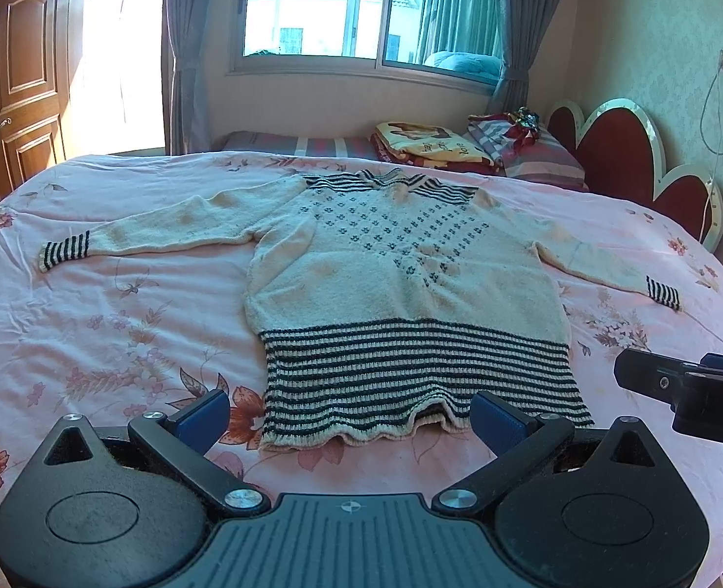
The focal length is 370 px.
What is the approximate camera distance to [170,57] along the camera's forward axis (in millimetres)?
1572

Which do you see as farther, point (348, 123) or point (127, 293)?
point (348, 123)

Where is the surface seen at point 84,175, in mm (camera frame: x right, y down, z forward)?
(-590, -262, 587)

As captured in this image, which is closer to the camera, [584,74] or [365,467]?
[365,467]

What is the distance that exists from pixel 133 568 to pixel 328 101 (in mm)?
2259

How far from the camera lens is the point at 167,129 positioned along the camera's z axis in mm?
1833

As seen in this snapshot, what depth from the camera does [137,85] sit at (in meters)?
2.300

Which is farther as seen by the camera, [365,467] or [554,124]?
[554,124]

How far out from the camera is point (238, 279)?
1.353ft

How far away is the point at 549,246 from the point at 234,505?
2.040ft

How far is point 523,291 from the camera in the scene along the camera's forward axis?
0.445 m

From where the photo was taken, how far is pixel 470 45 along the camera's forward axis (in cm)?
289.4

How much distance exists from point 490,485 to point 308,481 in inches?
7.72

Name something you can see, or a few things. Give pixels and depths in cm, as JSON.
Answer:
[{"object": "cream sweater", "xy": [400, 281], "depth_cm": 43.1}]

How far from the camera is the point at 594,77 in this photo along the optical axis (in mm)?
1624

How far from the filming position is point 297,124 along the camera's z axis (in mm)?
2005

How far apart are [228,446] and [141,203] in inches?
18.91

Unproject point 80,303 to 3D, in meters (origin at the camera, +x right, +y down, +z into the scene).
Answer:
(-0.329, 0.007, 0.337)
